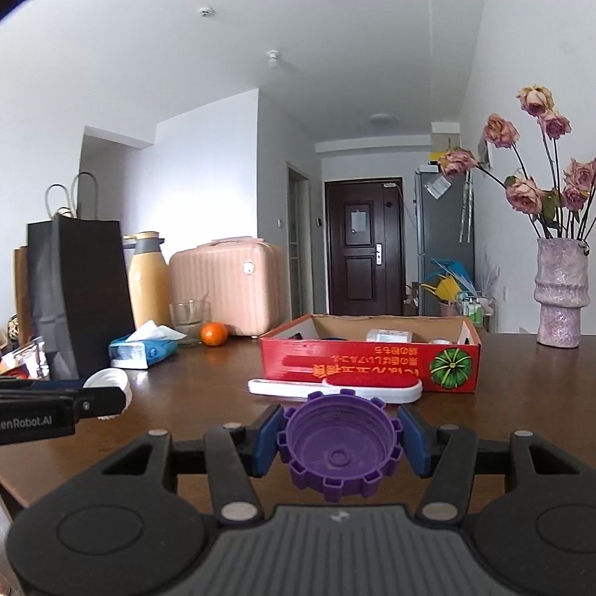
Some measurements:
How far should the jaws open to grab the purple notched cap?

4.3 cm.

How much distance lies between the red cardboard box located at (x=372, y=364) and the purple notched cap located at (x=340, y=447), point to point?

34.6 cm.

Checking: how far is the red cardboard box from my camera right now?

47.1 cm.

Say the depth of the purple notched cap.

12.8 cm.

